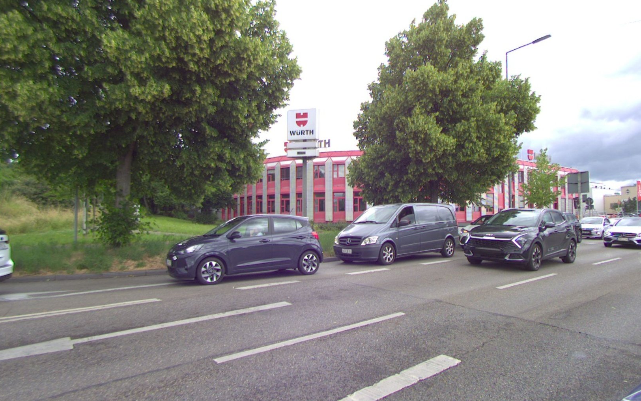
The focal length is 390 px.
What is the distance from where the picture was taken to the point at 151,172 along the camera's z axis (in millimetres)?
14149

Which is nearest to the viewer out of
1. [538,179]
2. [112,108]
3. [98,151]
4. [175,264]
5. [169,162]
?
[175,264]

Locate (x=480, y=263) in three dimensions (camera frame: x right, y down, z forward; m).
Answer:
(4.50, 1.70, 11.00)

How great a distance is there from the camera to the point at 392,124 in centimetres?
1920

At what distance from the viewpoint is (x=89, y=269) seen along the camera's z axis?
10.0 meters

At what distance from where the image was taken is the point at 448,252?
43.8ft

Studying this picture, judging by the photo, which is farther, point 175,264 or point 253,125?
point 253,125

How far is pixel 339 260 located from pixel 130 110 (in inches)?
291

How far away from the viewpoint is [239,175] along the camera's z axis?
42.8 feet

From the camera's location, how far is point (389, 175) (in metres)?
18.3

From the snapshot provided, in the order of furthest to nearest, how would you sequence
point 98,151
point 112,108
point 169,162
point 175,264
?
point 169,162 → point 98,151 → point 112,108 → point 175,264

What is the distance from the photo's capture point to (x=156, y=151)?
11152mm

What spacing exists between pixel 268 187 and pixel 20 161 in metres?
33.7

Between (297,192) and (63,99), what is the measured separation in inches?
1272

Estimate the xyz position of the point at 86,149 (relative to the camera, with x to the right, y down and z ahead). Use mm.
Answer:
(-7208, -1516, 12127)

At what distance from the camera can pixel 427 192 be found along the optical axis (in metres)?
21.7

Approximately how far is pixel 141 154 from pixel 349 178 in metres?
12.3

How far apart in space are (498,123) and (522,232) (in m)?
8.16

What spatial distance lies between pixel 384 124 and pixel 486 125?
4.75m

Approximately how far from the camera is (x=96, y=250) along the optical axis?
11.1m

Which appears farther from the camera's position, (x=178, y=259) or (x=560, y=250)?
(x=560, y=250)

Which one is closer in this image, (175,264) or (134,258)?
(175,264)

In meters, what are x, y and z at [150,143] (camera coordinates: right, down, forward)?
(-4.86, -1.58, 11.20)
